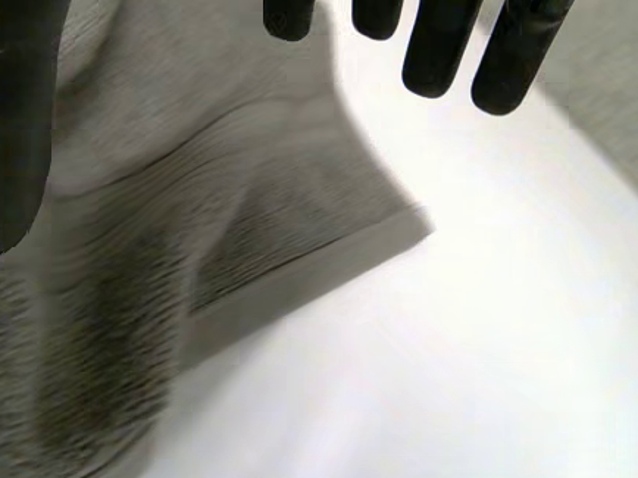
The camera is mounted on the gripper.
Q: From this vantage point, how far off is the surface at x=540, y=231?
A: It's about 48.9 cm away.
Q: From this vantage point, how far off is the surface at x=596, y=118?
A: It's about 61.7 cm away.
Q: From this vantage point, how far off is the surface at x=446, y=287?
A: It's about 40.2 cm away.
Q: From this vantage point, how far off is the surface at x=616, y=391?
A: It's about 43.1 cm away.
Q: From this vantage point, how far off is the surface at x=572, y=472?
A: It's about 36.5 cm away.
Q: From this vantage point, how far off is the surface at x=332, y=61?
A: It's about 43.7 cm away.
